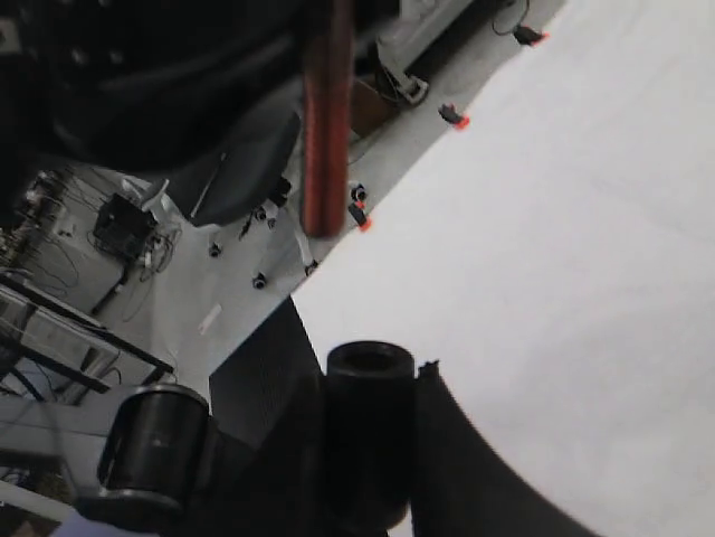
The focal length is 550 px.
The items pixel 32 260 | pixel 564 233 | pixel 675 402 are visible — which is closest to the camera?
pixel 675 402

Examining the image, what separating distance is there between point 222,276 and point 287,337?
90.68 inches

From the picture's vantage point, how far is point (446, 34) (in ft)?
8.701

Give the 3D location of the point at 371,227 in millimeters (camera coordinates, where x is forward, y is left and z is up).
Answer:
(686, -10, 21)

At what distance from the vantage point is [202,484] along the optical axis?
42.5cm

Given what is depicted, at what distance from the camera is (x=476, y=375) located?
1.468 ft

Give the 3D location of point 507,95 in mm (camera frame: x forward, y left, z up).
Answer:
(642, -167, 173)

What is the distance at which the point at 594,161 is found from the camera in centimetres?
49.1

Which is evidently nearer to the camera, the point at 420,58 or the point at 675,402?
the point at 675,402

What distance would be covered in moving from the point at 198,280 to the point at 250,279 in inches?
23.53

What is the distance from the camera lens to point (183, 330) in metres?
2.843

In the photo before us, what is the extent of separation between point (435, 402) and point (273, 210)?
2.647 m

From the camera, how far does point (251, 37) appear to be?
0.092 m

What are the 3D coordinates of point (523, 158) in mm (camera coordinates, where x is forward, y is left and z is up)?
(560, -162, 88)

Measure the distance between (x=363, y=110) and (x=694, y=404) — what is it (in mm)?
2390

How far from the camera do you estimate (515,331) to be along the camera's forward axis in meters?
0.445

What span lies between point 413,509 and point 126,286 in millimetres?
4280

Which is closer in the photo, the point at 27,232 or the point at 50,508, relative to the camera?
the point at 50,508

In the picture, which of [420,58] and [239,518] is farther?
[420,58]

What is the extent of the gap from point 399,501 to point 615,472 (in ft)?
0.937

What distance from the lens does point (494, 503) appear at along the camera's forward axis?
0.074 metres

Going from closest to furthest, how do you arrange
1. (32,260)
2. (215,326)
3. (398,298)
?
(398,298) < (215,326) < (32,260)

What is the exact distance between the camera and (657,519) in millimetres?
305
